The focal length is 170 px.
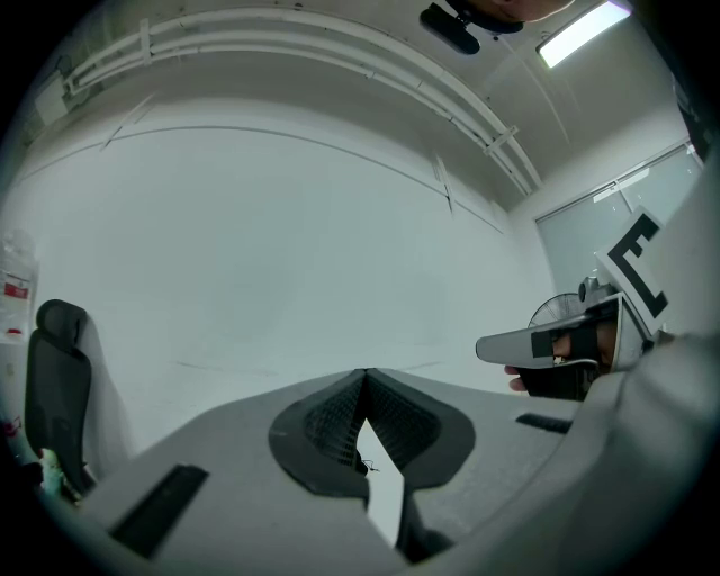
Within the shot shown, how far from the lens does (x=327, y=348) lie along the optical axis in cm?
56.4

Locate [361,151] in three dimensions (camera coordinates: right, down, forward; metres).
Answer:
(0.004, -0.795, 0.849)

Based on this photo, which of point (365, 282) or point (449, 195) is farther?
point (449, 195)

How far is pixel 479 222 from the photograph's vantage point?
120.2cm

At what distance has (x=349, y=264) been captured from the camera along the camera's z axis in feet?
2.168

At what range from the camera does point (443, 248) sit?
2.996ft

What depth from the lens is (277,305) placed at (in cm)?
53.0

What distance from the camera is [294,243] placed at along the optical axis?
59.4 centimetres

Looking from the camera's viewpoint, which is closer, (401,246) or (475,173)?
(401,246)

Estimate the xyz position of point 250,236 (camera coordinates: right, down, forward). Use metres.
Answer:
(-0.393, -0.178, 0.534)

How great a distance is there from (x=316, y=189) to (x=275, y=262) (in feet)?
1.237

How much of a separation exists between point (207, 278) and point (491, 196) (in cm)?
250.1

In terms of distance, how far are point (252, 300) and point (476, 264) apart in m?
1.262

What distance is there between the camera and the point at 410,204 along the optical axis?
34.88 inches

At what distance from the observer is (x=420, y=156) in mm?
1132

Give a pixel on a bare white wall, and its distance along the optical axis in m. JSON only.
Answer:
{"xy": [291, 246], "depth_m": 0.587}

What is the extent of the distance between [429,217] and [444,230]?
0.134m

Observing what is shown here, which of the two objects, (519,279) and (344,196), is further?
(519,279)
